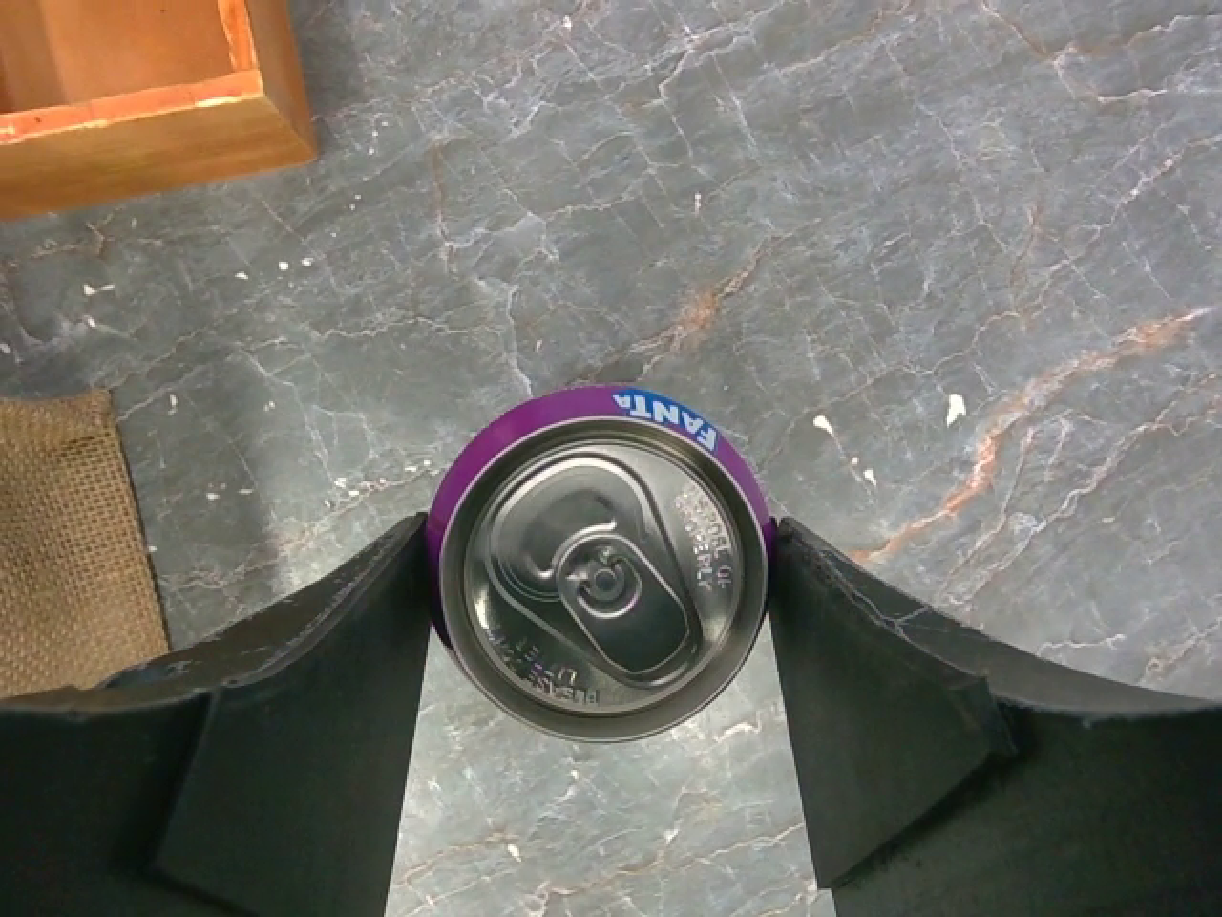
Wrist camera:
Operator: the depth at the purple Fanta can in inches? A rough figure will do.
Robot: Roughly 5 inches from the viewpoint.
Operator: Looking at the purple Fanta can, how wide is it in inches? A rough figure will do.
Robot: Probably around 2 inches.
